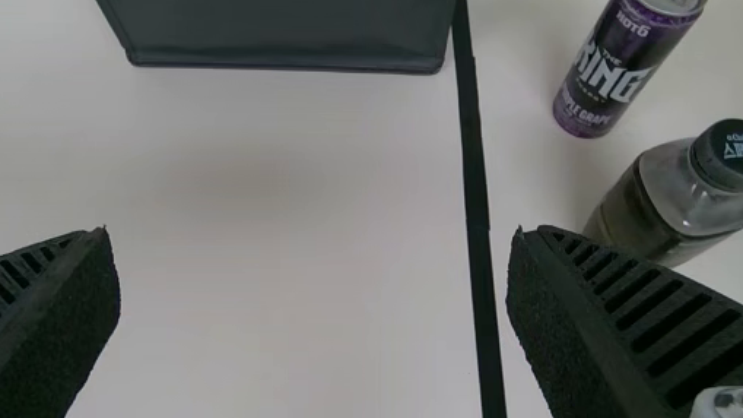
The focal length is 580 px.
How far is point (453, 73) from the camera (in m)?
0.535
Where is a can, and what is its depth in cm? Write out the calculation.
Position in the image: (622, 53)
Endpoints: (596, 23), (656, 69)
Size in pixels = sqrt((656 - 596)^2 + (69 - 23)^2) = 76 px
Actual size: about 5.6 cm
Depth = focal length * actual size / size in pixels = 580 * 5.6 / 76 = 42.7 cm
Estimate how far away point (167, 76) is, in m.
0.528
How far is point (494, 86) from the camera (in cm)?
52.9
